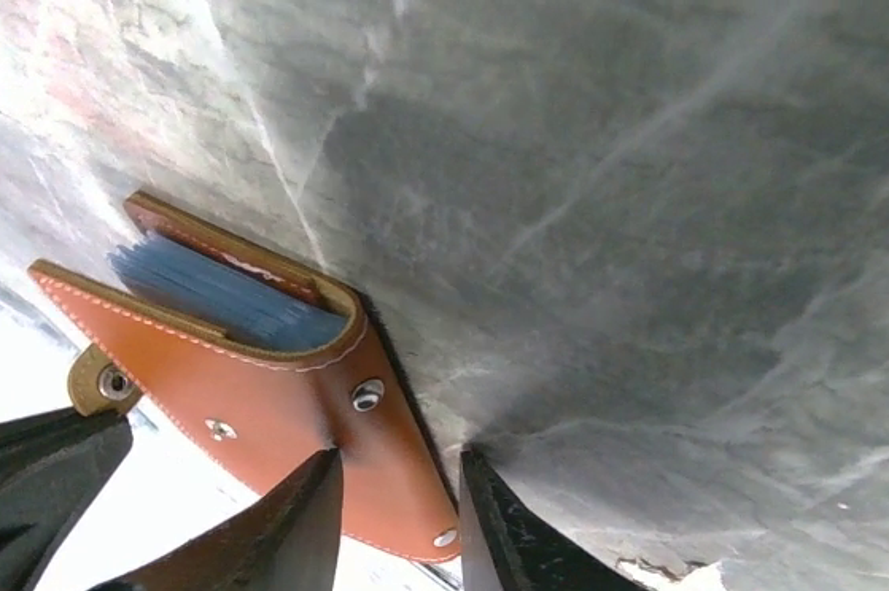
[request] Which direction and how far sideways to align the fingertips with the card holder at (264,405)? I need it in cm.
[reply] left: 2.7
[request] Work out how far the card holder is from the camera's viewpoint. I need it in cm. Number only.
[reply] 14.0
